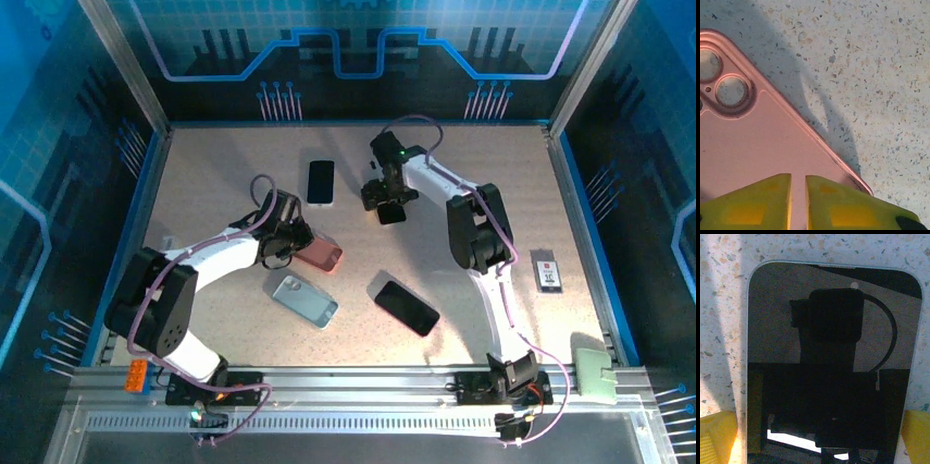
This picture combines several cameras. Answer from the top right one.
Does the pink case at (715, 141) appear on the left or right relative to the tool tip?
left
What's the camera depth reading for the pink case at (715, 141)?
124mm
